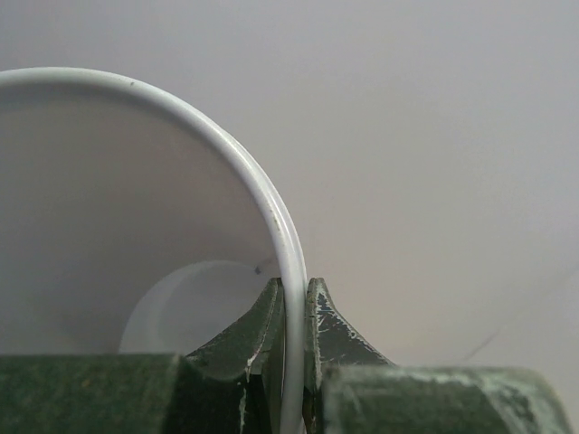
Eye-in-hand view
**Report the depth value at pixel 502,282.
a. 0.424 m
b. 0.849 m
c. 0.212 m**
b

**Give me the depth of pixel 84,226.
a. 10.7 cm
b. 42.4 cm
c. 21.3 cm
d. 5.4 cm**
c

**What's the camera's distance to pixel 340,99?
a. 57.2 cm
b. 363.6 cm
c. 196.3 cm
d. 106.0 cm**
a

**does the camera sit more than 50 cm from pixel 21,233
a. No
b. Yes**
a

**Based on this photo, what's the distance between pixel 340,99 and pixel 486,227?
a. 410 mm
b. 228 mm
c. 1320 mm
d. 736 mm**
a

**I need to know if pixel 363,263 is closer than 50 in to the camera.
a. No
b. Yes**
b

